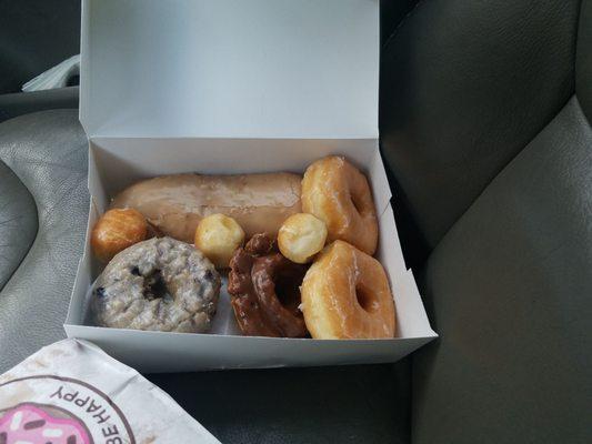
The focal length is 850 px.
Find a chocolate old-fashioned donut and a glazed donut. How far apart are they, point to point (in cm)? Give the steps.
Chocolate old-fashioned donut: pixel (266, 291), depth ≈ 58.9 cm
Glazed donut: pixel (157, 289), depth ≈ 60.6 cm
Difference in the image plane ≈ 7.8 cm
Depth difference = 60.6 - 58.9 = 1.7 cm
Total distance = √(difference in the image plane² + depth difference²) = √(7.8² + 1.7²) = 8.0 cm
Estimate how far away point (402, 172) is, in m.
0.648
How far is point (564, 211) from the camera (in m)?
0.510
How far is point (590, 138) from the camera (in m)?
0.508
